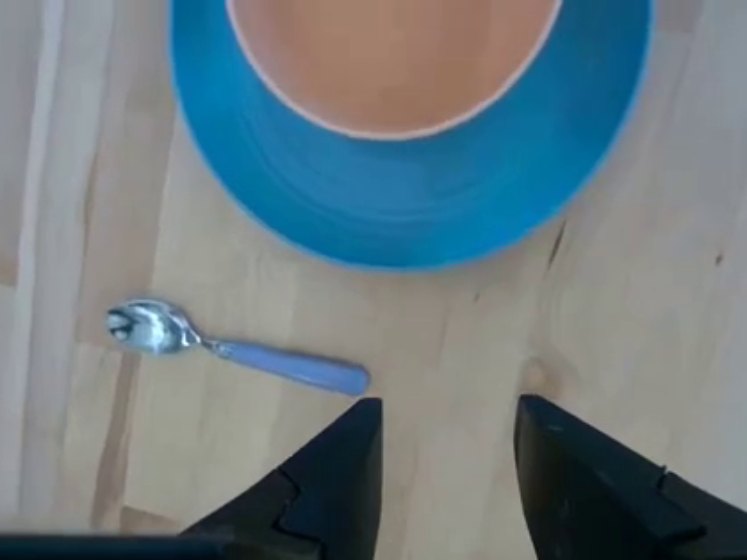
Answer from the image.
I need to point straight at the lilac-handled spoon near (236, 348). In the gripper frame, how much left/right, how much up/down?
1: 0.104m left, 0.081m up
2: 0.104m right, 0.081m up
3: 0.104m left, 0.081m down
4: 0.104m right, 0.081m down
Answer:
3
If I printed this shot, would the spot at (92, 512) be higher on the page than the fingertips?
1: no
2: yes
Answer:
1
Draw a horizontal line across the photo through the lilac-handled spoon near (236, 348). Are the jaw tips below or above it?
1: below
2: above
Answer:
1
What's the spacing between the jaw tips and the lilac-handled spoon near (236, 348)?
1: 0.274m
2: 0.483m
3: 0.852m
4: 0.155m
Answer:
1
